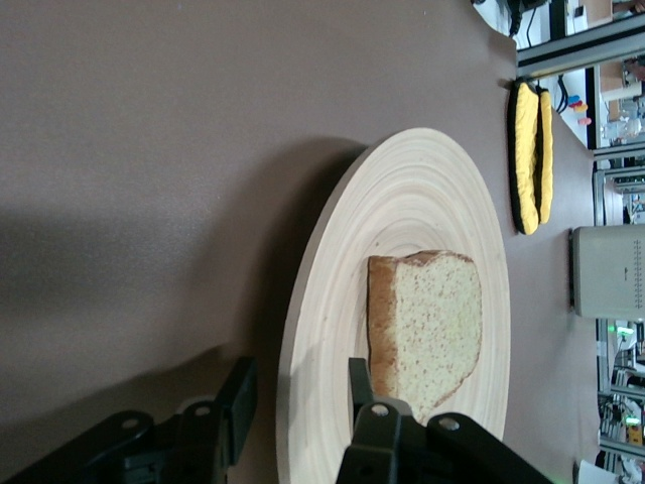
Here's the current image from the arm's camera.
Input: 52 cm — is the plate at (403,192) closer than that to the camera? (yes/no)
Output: Yes.
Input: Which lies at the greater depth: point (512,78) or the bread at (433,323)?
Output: Point (512,78).
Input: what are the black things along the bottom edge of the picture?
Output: the gripper's fingers
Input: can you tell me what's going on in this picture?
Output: a black robot gripper is reaching toward a slice of bread on a round wooden plate, with a yellow and black item and a pale boxy object further back on the table.
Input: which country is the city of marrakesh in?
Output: morocco
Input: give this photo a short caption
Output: gripper approaching a slice of bread
